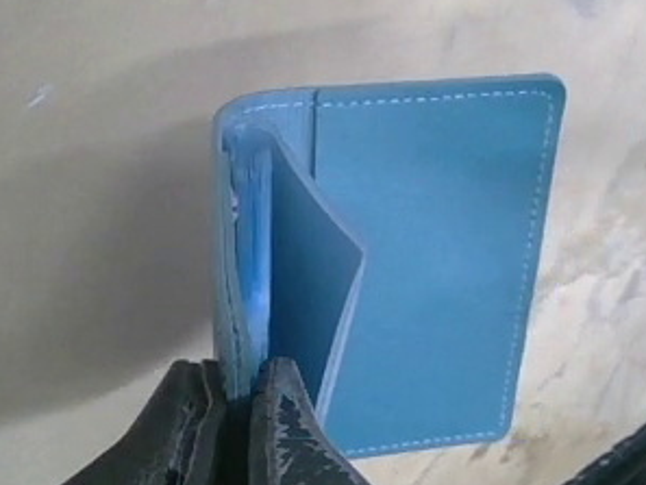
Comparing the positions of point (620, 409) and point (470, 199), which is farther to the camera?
point (620, 409)

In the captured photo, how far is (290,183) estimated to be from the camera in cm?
18.5

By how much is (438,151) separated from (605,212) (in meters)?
0.242

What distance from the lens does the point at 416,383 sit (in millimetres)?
238

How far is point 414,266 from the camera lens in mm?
221

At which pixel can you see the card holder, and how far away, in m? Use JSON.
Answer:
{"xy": [431, 262], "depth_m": 0.222}

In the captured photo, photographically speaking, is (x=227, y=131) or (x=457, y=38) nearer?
(x=227, y=131)

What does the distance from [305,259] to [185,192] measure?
85 millimetres

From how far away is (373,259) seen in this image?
21.8cm

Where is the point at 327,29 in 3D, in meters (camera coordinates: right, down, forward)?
(0.001, -0.062, 0.271)

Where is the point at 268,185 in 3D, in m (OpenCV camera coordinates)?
(-0.011, -0.011, 0.186)

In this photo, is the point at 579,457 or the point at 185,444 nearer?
the point at 185,444

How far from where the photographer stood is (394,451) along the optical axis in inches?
9.76

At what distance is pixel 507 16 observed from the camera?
333 mm

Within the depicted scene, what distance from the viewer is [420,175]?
21.0 centimetres

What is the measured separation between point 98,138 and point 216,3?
0.157ft

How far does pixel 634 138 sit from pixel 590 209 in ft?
0.136

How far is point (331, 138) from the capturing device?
201 millimetres
